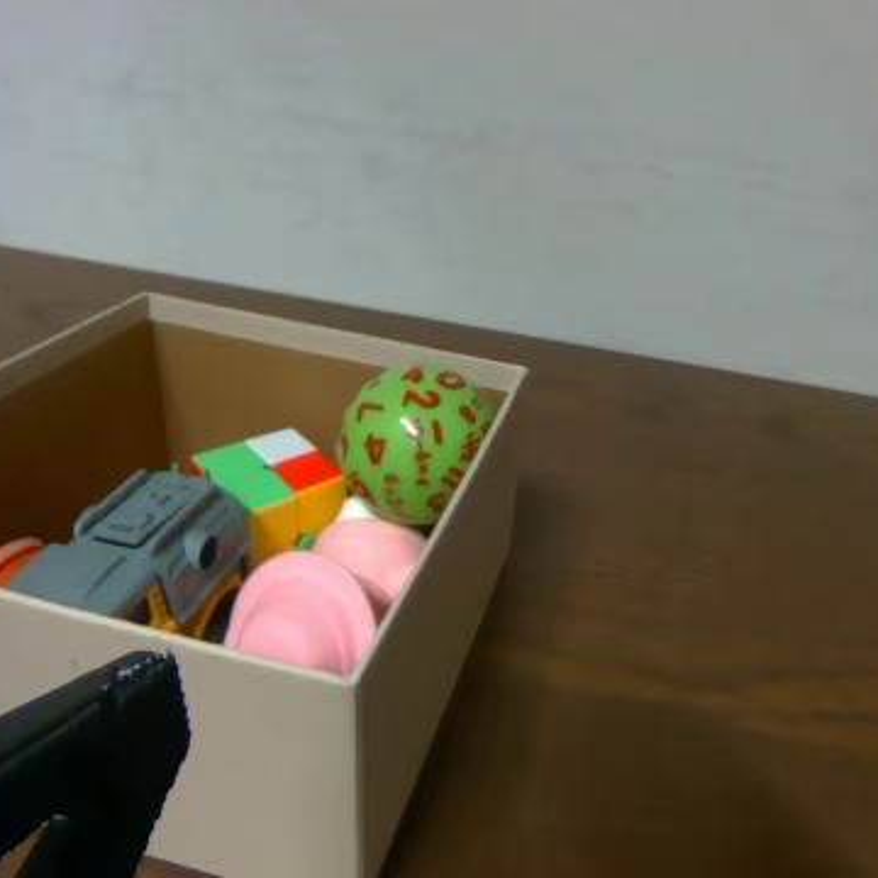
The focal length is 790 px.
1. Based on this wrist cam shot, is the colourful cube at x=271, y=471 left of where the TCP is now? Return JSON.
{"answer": true}
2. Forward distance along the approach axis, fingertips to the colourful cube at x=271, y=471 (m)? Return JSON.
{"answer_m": 0.226}
